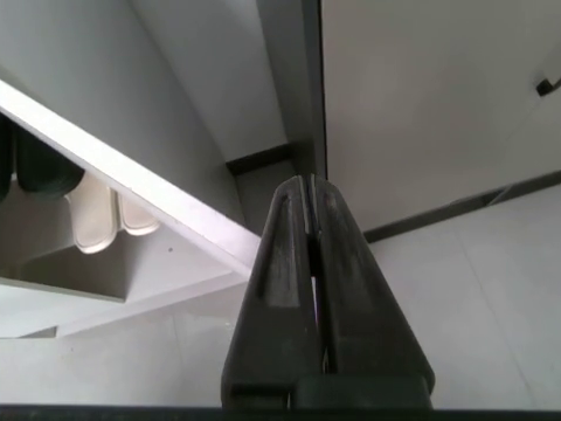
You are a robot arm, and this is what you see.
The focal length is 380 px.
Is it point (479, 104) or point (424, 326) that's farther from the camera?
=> point (424, 326)
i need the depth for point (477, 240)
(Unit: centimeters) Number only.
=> 99.9
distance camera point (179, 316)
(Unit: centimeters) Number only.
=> 102.4
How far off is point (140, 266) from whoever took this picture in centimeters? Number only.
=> 90.2
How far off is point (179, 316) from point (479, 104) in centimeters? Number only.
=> 86.4
